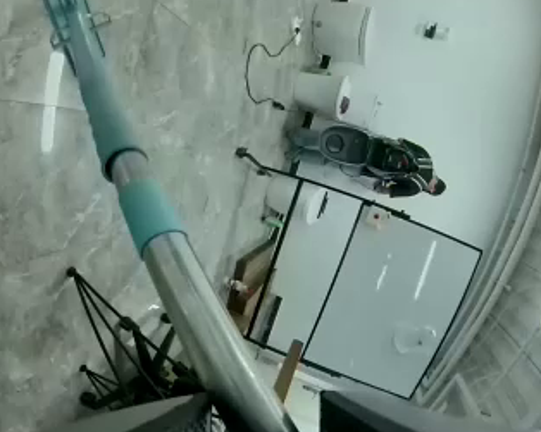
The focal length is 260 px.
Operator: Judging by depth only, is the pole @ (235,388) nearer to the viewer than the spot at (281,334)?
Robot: yes
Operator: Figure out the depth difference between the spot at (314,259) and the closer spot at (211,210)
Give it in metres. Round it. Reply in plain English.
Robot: Roughly 1.5 meters.
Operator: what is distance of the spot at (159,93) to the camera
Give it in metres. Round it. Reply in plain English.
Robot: About 0.9 meters.
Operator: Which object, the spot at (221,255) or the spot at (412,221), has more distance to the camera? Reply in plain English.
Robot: The spot at (221,255) is the farther one.
